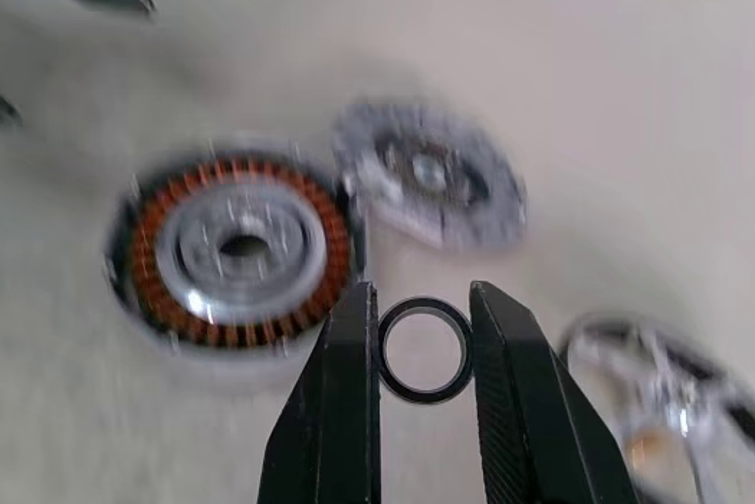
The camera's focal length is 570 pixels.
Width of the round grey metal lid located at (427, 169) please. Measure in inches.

approximately 3.4 inches

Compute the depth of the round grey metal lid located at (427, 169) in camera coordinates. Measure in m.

approximately 0.234 metres

